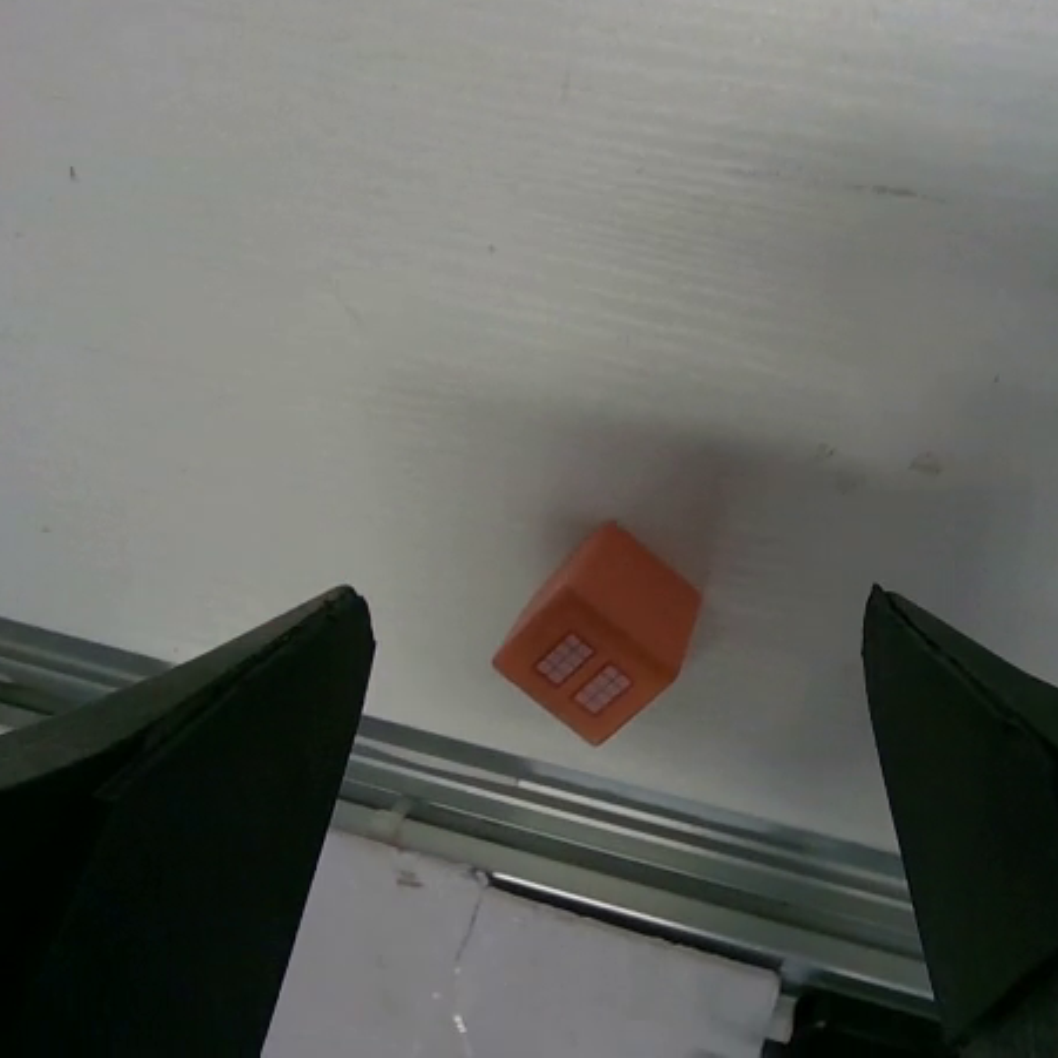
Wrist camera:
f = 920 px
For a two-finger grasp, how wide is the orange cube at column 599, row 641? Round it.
Roughly 3 centimeters.
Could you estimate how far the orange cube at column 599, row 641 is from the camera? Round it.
Roughly 18 centimeters.
